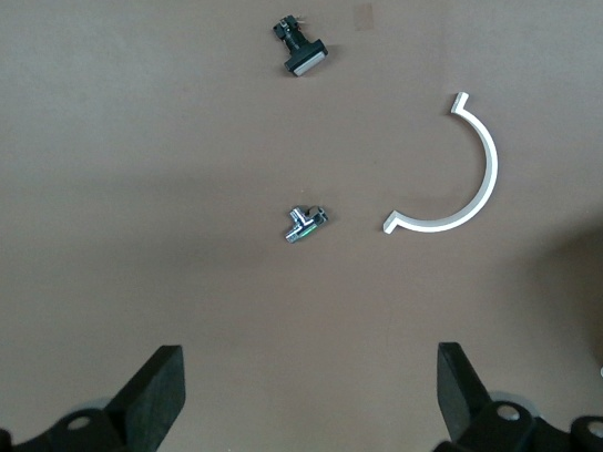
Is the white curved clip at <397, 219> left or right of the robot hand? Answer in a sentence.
To center on the white curved clip at <397, 219>, the arm must translate right.
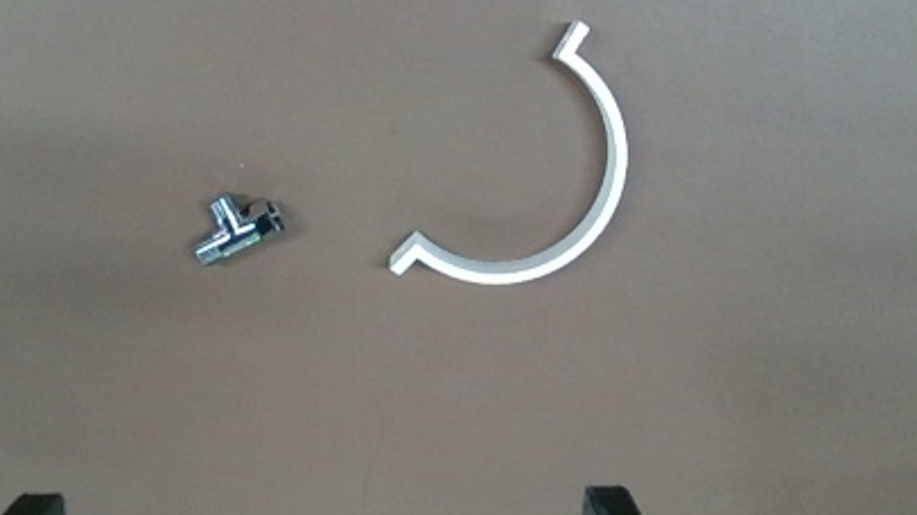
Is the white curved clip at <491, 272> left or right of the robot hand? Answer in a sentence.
To center on the white curved clip at <491, 272>, the arm must translate right.
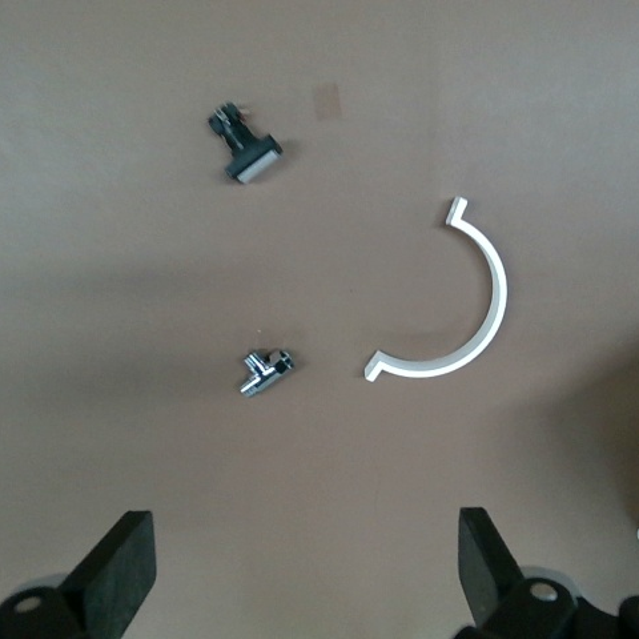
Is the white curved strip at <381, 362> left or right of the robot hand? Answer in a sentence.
To center on the white curved strip at <381, 362>, the arm must translate right.
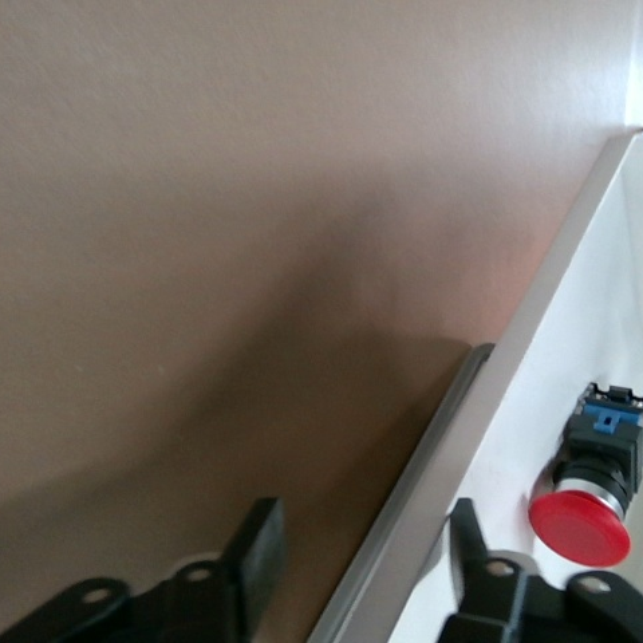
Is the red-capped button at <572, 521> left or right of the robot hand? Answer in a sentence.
To center on the red-capped button at <572, 521>, the arm must translate right.
